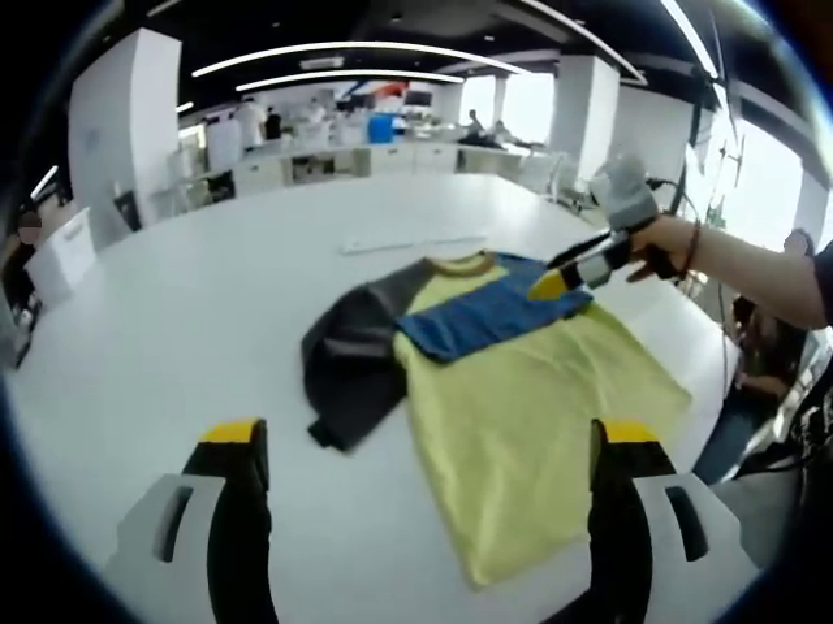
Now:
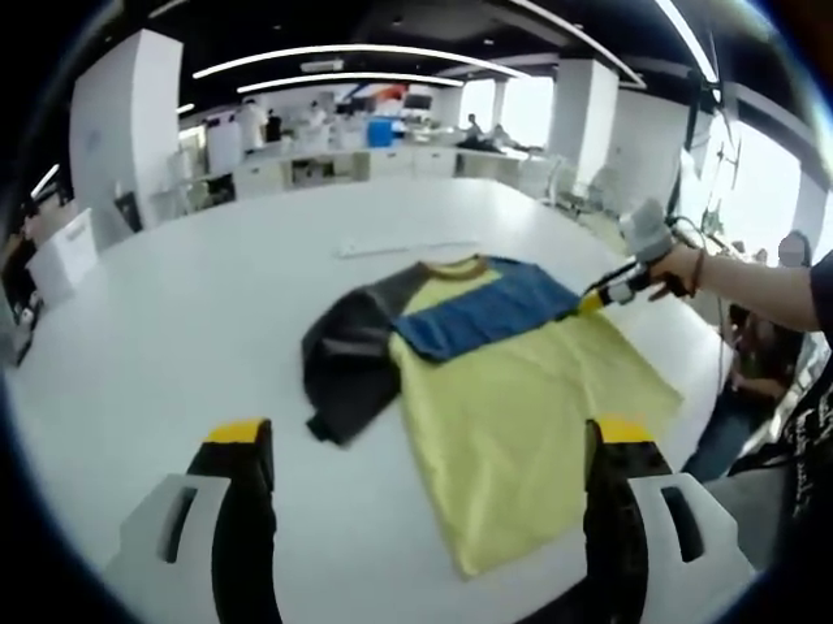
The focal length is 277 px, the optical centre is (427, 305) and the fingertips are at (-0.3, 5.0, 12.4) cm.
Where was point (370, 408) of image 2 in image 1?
[375, 412]
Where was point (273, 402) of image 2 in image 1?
[273, 403]
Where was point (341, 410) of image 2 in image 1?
[345, 414]
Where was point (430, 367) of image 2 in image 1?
[437, 367]
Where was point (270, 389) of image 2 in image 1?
[270, 390]
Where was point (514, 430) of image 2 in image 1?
[525, 434]
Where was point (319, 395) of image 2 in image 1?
[321, 399]
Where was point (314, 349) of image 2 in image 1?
[315, 349]
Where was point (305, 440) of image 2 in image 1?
[307, 446]
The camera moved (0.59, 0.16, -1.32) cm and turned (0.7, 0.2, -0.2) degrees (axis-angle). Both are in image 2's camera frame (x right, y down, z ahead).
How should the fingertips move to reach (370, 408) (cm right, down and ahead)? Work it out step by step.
Same point in image 1: (375, 412)
Lens distortion: small
With the camera's turn undone = (375, 412) rotated by (-0.7, -0.2, 0.2) degrees = (373, 416)
Disparity in y = 416 − 408 = 8 px, too small to triangulate
Depth by eye ≈ 25.1 cm
Right of the camera ≈ -5.5 cm
Down from the camera ≈ 9.9 cm
From the fingertips = (right, down, depth) − fingertips = (-5.5, 9.9, 25.1) − (-0.3, 5.0, 12.4) = (-5.2, 4.9, 12.7) cm
Would closing now pinch that exact spot? no
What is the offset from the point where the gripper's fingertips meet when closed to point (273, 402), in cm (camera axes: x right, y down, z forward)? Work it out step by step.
Same point in image 1: (273, 403)
Lens distortion: too large to triangulate
Depth by eye ≈ 24.6 cm
Right of the camera ≈ -16.1 cm
Down from the camera ≈ 10.1 cm
From the fingertips = (right, down, depth) − fingertips = (-16.1, 10.1, 24.6) − (-0.3, 5.0, 12.4) = (-15.8, 5.1, 12.2) cm
Would closing now pinch that exact spot? no
